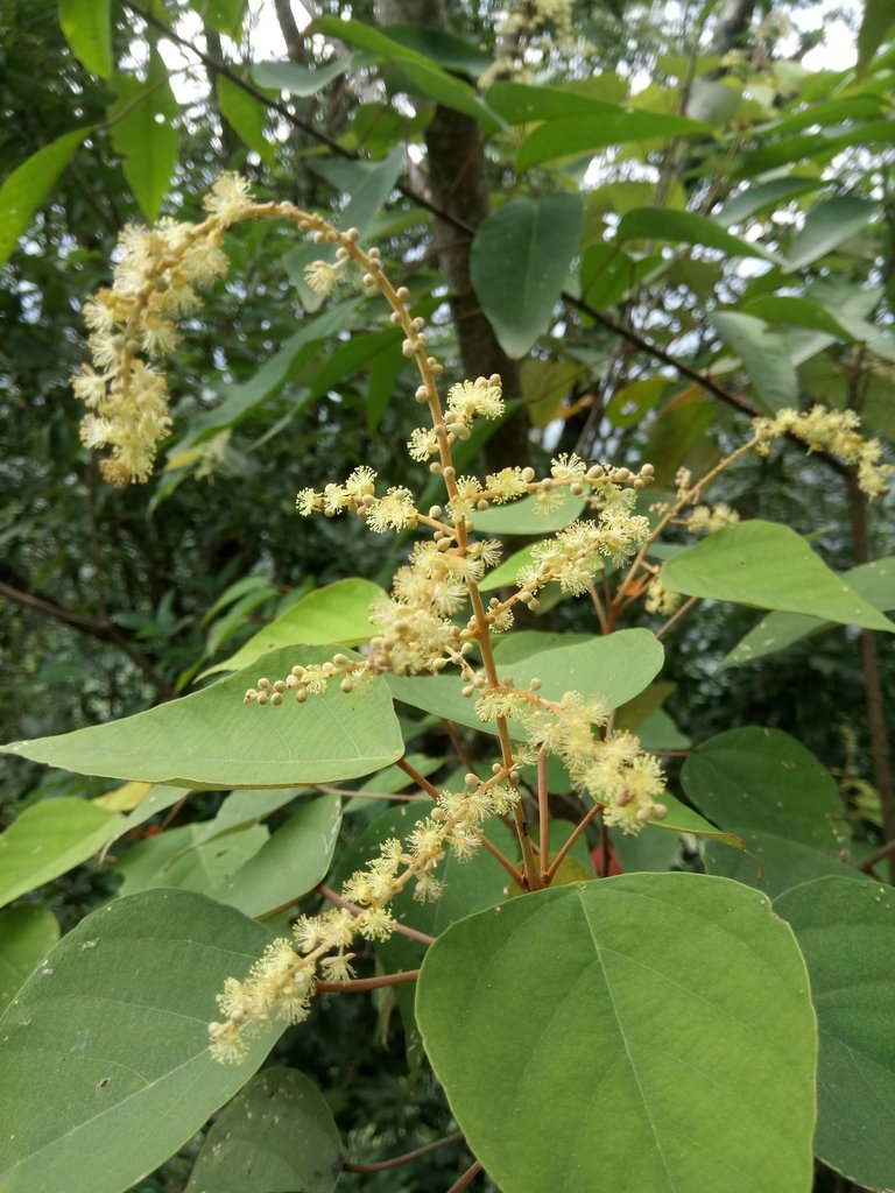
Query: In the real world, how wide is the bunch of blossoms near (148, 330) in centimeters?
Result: 2.7 centimetres.
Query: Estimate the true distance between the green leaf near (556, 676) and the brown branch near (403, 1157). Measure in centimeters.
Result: 13.7 centimetres.
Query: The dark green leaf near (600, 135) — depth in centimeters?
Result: 43.7 centimetres.
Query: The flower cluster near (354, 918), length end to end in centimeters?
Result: 9.1 centimetres.
